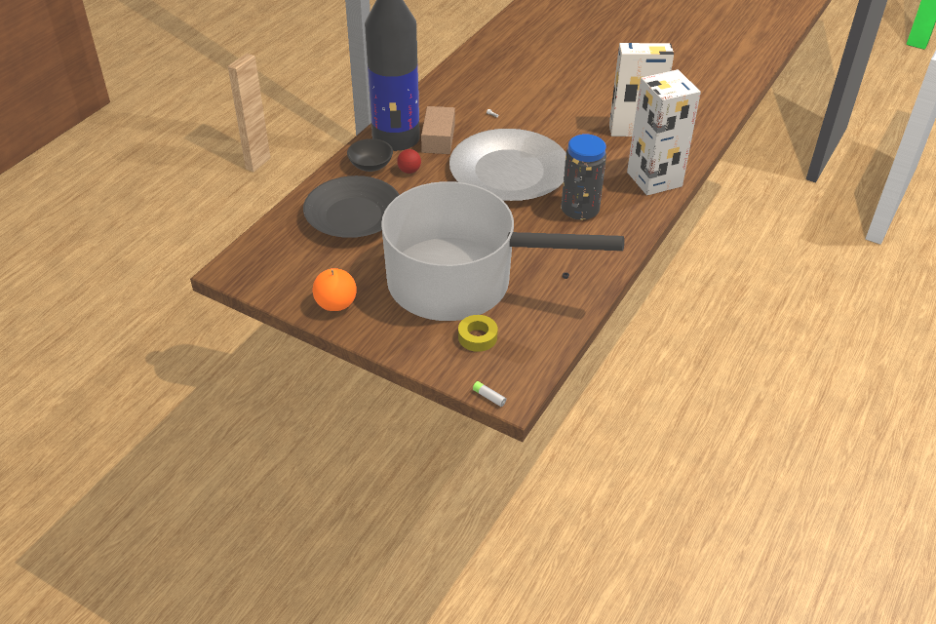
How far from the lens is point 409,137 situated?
6.141 feet

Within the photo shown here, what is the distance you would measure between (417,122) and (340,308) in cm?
47.5

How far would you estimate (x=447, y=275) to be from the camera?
1.498 m

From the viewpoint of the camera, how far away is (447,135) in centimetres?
184.8

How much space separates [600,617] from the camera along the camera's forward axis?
2077mm

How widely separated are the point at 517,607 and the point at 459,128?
966 millimetres

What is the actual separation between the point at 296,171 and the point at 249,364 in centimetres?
79.9

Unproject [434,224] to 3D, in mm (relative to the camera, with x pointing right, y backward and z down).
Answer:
(-55, -1678, -142)

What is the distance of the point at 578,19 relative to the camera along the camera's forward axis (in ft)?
7.317

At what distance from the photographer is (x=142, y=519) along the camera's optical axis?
223.4 cm

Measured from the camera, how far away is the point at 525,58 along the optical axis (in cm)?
211.3

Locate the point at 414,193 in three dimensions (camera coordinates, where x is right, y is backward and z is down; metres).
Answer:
(-0.084, -1.619, -0.186)

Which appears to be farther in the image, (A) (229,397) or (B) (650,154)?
(A) (229,397)

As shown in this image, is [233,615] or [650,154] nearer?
[650,154]

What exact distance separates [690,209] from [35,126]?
2000mm

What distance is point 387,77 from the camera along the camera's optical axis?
1773mm

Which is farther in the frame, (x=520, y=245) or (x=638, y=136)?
(x=638, y=136)
